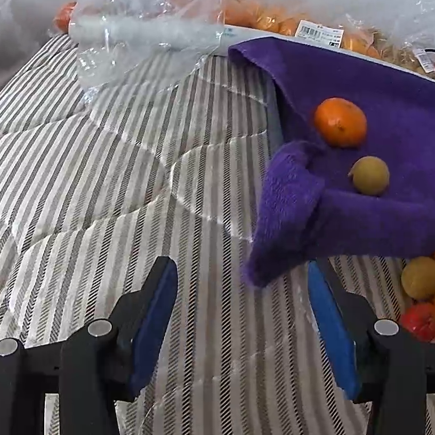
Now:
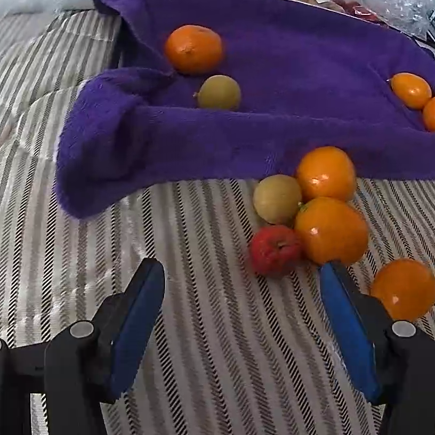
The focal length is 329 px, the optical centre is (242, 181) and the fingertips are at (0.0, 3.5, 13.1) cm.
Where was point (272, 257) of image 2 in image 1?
[423, 331]
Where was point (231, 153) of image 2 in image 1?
[387, 236]
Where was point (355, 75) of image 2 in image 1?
out of view
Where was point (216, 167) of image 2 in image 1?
[374, 247]
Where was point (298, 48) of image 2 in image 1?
[415, 123]
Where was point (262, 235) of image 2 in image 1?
[412, 311]
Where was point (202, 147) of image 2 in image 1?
[369, 231]
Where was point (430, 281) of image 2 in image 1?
out of view
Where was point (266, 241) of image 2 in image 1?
[417, 317]
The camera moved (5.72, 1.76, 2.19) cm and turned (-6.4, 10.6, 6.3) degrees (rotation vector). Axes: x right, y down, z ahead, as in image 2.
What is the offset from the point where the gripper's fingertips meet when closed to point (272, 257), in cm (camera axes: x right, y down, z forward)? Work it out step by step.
In image 1: (423, 331)
Lens distortion: too large to triangulate
Depth by eye ≈ 13.2 cm
Right of the camera = (x - centre x) * depth / focal length = (272 - 242) * 13.2 / 329 = 1.2 cm
Down from the camera = (y - centre y) * depth / focal length = (257 - 181) * 13.2 / 329 = 3.0 cm
Offset = (right, down, depth) - fingertips = (1.2, 3.0, 13.2) - (0.0, 3.5, 13.1) = (1.2, -0.5, 0.1) cm
Would closing now pinch that exact spot? yes
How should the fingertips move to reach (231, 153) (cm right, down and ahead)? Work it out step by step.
In image 1: (387, 236)
Lens distortion: too large to triangulate
Depth by eye ≈ 16.4 cm
Right of the camera = (x - centre x) * depth / focal length = (231 - 242) * 16.4 / 329 = -0.5 cm
Down from the camera = (y - centre y) * depth / focal length = (153 - 181) * 16.4 / 329 = -1.4 cm
Offset = (right, down, depth) - fingertips = (-0.5, -1.4, 16.4) - (0.0, 3.5, 13.1) = (-0.5, -4.9, 3.3) cm
Would closing now pinch that exact spot? no
